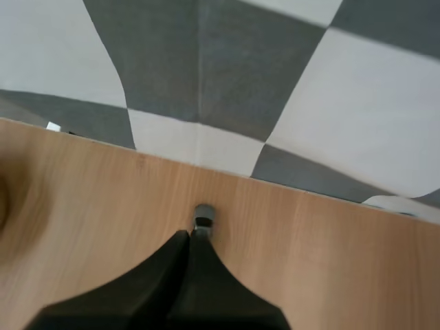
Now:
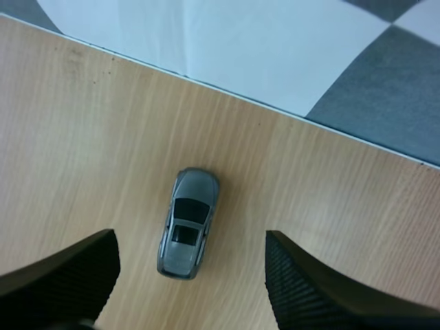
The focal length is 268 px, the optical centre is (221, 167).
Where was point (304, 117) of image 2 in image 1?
[250, 176]
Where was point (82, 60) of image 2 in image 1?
[145, 160]
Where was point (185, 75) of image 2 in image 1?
[194, 163]
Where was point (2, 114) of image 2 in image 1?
[105, 188]
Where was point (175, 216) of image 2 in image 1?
[197, 225]
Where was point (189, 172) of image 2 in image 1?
[200, 205]
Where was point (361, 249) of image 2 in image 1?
[287, 235]
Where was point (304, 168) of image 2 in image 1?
[253, 199]
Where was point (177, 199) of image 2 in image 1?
[196, 218]
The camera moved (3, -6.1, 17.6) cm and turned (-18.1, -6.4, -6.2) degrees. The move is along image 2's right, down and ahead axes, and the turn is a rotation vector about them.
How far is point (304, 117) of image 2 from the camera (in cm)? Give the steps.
Same point in image 1: (250, 176)
Lens distortion: small
Without the rotation = (250, 176) rotated by (18.1, 6.4, 6.2) degrees = (286, 94)
Parallax in y = 94 - 117 = -23 px
Pixels from centre = 94 - 167 = -73 px
Depth = (focal length * move down - pixels from centre * move ahead) / parallax = (268 * (-6.1) - (-73) * 17.6) / (-23) = (-1634.8 - (-1284.8)) / (-23) = -350 / (-23) = 15.2 cm
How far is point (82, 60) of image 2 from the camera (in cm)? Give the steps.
Same point in image 1: (145, 160)
Lens distortion: small
Without the rotation = (145, 160) rotated by (18.1, 6.4, 6.2) degrees = (179, 66)
Parallax in x = 179 - 82 = 97 px
Pixels from centre = 179 - 221 = -42 px
Depth = (focal length * move right - pixels from centre * move ahead) / parallax = (268 * 3 - (-42) * 17.6) / 97 = (804 - (-739.2)) / 97 = 1543.2 / 97 = 15.9 cm
